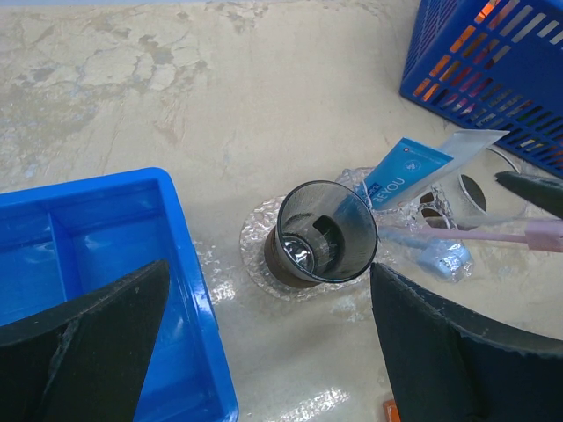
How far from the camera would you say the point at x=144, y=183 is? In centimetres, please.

26.7 cm

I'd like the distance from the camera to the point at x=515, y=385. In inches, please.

2.2 in

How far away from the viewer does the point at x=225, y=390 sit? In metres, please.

0.230 m

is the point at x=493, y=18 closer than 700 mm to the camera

Yep

